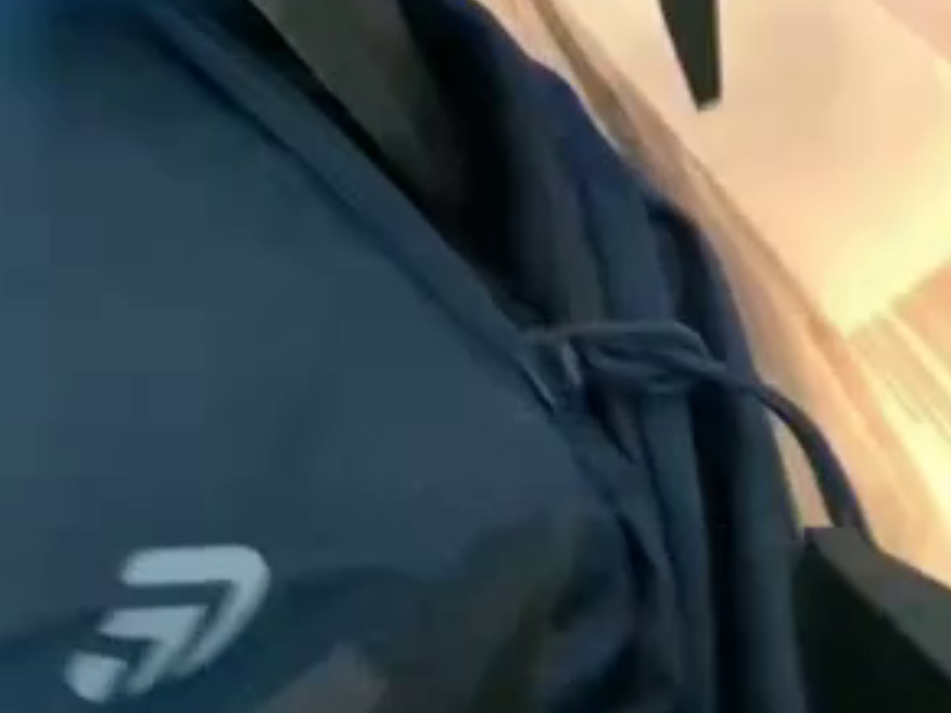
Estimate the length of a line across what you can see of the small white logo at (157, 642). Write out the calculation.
Real span ≈ 2.3 cm
Endpoints: (127, 694), (214, 549)
Span in pixels = √((214 − 127)² + (694 − 549)²) = 169 px
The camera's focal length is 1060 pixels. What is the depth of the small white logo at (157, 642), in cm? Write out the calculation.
Distance = focal length × real span ÷ span in pixels = 1060 × 2.3 ÷ 169 = 14.4 cm
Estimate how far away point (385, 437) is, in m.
0.162
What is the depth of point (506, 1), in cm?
28.3
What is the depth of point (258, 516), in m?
0.159
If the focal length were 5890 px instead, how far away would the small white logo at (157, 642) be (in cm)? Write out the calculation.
Distance = focal length × real span ÷ span in pixels = 5890 × 2.3 ÷ 169 = 80.2 cm
